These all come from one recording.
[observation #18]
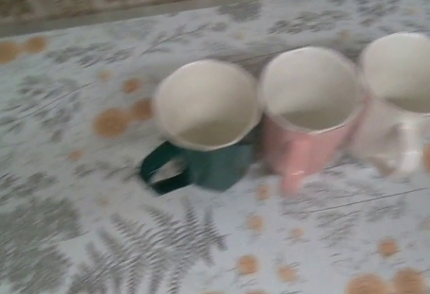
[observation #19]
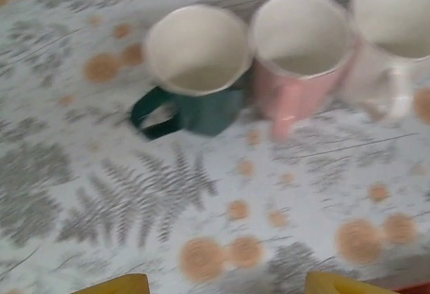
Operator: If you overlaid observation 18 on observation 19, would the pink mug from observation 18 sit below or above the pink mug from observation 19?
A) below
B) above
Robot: A
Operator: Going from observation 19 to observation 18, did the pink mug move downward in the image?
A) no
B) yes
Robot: B
